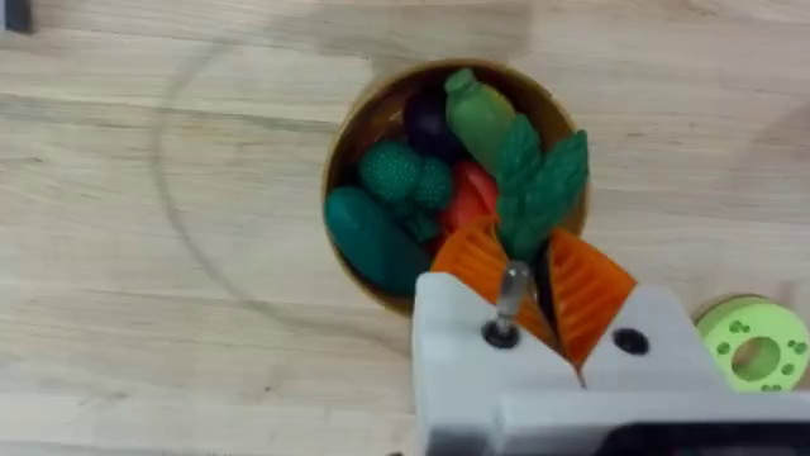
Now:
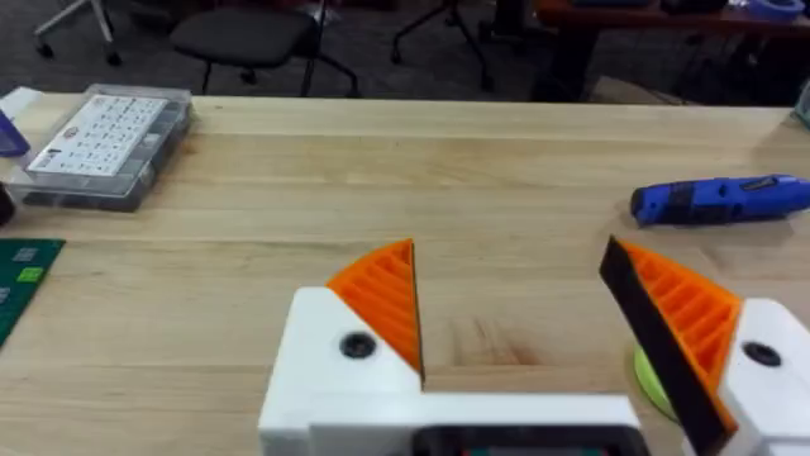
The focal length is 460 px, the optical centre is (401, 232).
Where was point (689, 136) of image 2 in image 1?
out of view
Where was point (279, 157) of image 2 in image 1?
[261, 221]
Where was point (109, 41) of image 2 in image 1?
out of view
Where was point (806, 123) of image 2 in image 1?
out of view
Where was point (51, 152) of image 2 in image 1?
out of view
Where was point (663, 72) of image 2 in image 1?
out of view
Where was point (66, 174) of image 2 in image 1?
out of view
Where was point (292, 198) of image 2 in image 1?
[285, 283]
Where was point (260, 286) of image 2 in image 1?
[247, 401]
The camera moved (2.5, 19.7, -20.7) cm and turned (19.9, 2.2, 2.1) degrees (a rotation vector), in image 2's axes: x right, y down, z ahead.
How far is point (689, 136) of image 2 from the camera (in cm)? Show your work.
Same point in image 1: out of view, so can't triangulate
Depth by eye ~ 57.1 cm
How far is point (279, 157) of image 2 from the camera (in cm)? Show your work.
Same point in image 1: (261, 221)
Lens distortion: small
Corrected for the turn = (261, 221) rotated by (-19.9, -2.2, -2.1) degrees = (235, 393)
Shift in y = 393 - 157 = 236 px
Pixels from centre = 393 - 232 = 161 px
Depth = (focal length * move down - pixels from centre * move ahead) / shift = (460 * 19.7 - 161 * (-20.7)) / 236 = (9062 - (-3332.7)) / 236 = 12394.7 / 236 = 52.5 cm
